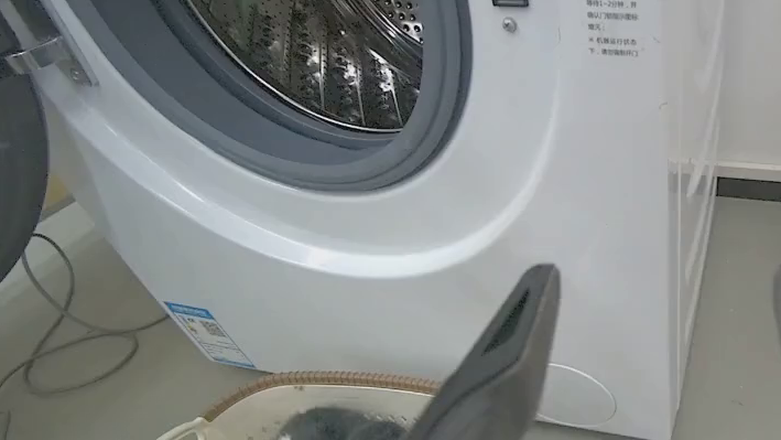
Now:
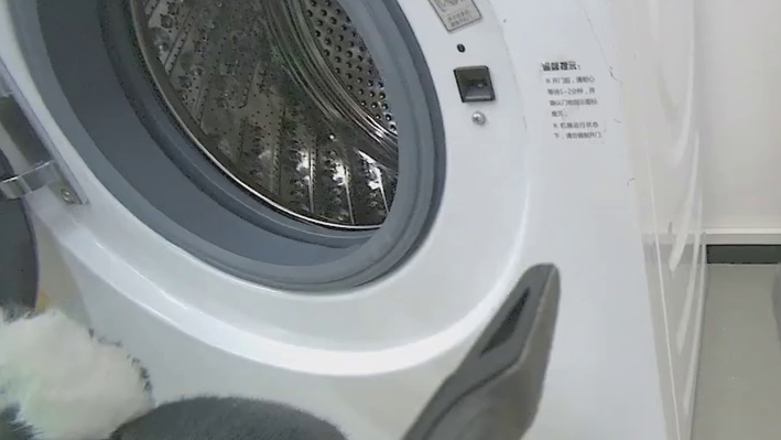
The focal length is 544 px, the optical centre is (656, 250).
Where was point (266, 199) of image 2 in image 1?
[278, 92]
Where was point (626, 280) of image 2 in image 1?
[647, 207]
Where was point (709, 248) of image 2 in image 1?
[720, 181]
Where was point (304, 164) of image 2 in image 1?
[315, 60]
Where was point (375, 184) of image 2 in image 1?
[386, 86]
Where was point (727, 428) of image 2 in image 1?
[723, 357]
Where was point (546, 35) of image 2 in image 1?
out of view
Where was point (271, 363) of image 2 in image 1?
[284, 260]
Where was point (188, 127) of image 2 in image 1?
[199, 10]
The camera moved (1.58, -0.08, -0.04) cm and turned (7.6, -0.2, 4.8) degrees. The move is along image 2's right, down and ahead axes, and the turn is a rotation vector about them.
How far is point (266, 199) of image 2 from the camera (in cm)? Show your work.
In image 1: (278, 92)
Lens distortion: small
Without the rotation = (278, 92) rotated by (-7.6, 0.2, -4.8) degrees = (282, 199)
Disparity in x = 282 - 266 = 16 px
Pixels from centre = 282 - 656 = -374 px
Depth = (focal length × move right - pixels from centre × move ahead) / disparity = (544 × 1.58 - (-374) × (-0.04)) / 16 = (859.52 - 14.96) / 16 = 844.56 / 16 = 52.8 cm
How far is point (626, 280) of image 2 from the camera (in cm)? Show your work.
In image 1: (647, 207)
Lens distortion: small
Without the rotation = (647, 207) rotated by (-7.6, 0.2, -4.8) degrees = (648, 280)
Disparity in x = 648 - 626 = 22 px
Pixels from centre = 648 - 656 = -8 px
Depth = (focal length × move right - pixels from centre × move ahead) / disparity = (544 × 1.58 - (-8) × (-0.04)) / 22 = (859.52 - 0.32) / 22 = 859.2 / 22 = 39.1 cm
